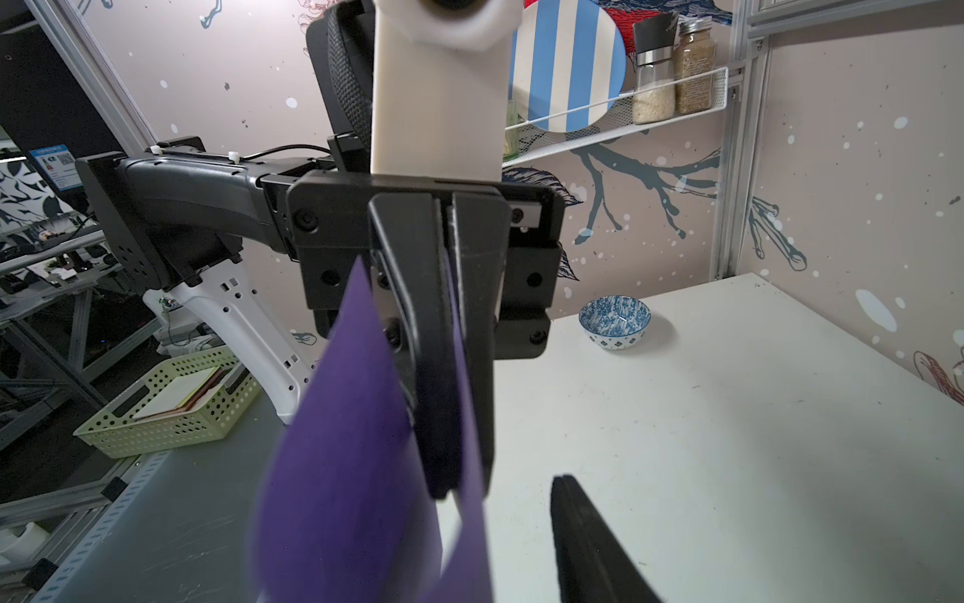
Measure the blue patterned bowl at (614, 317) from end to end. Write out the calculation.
Actual size ≈ 11.6 cm
Edges: (580, 322), (648, 322)
Apparent size = 648 - 580 = 68 px
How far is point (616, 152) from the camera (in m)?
0.649
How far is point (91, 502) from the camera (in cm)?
59.3
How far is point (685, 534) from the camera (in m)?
0.360
